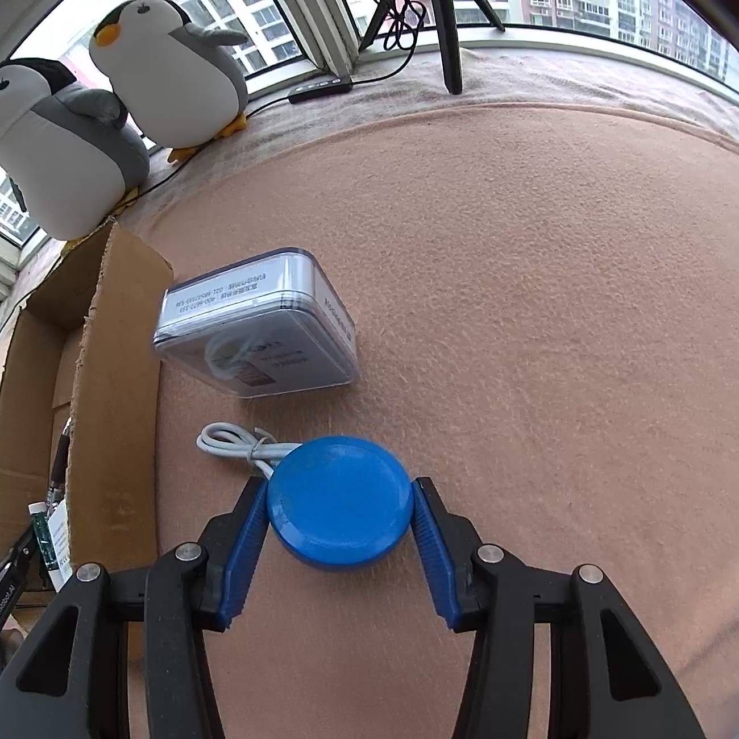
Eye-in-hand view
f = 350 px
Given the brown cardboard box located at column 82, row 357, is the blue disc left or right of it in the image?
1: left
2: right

2: right

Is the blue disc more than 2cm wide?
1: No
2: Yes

2: Yes

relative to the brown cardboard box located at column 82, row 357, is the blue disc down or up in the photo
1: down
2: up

1: down

